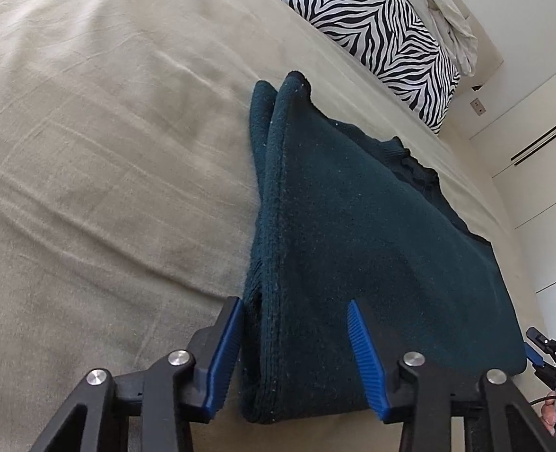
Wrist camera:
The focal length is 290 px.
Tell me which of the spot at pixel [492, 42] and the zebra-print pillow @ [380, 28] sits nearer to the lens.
the zebra-print pillow @ [380, 28]
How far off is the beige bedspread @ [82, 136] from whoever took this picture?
4.4 inches
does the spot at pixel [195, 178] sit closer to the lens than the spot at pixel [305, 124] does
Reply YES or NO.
YES
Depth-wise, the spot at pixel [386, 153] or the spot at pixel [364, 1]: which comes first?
the spot at pixel [386, 153]
